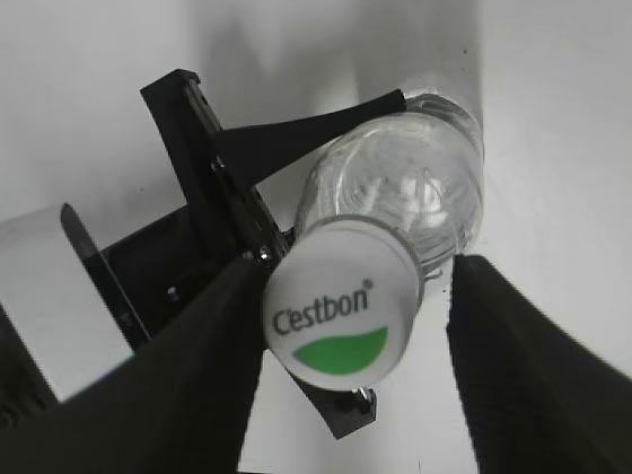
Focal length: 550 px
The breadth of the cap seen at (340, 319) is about 32 millimeters.
